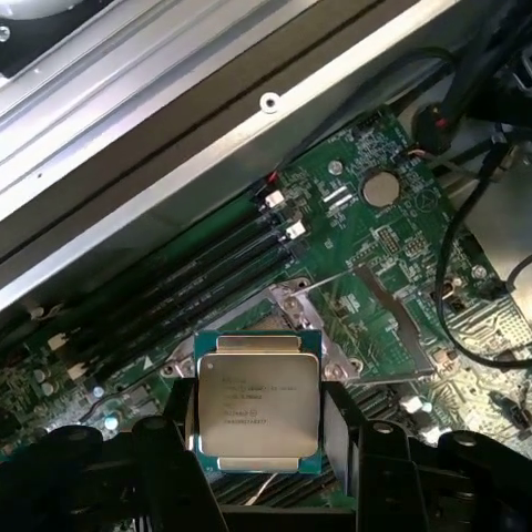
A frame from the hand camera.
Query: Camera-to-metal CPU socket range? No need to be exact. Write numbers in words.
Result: Fourteen centimetres
